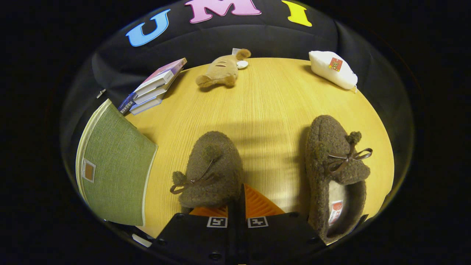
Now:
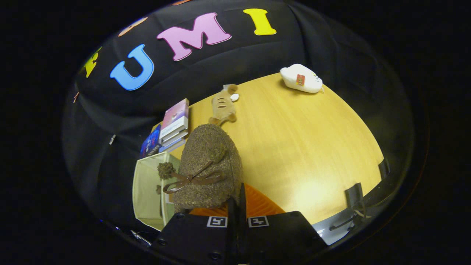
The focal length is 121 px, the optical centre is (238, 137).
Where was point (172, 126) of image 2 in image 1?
[152, 80]
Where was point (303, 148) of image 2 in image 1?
hidden
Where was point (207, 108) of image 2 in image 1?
[204, 68]
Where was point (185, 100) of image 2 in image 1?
[183, 59]
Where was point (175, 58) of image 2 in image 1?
[192, 20]
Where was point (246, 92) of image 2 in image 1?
[259, 65]
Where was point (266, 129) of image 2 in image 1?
[273, 105]
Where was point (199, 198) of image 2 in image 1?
on the gripper
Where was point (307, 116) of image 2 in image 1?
[334, 107]
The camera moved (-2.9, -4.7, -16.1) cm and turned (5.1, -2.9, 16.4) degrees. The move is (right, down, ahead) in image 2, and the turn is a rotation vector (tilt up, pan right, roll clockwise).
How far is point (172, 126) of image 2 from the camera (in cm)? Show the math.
Match in image 1: (152, 80)
Lens distortion: too large to triangulate
Depth ≈ 47.5 cm
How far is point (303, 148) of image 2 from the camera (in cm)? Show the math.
Match in image 1: hidden, so can't triangulate
Depth ≈ 32.3 cm
